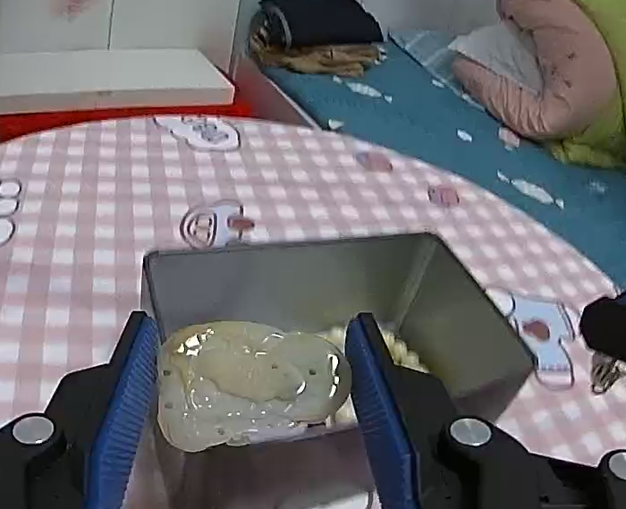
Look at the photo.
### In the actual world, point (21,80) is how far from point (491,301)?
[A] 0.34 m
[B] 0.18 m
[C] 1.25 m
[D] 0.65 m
C

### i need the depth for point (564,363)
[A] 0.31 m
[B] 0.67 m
A

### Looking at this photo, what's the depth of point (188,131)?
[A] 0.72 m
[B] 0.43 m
B

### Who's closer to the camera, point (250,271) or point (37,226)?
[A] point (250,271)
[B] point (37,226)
A

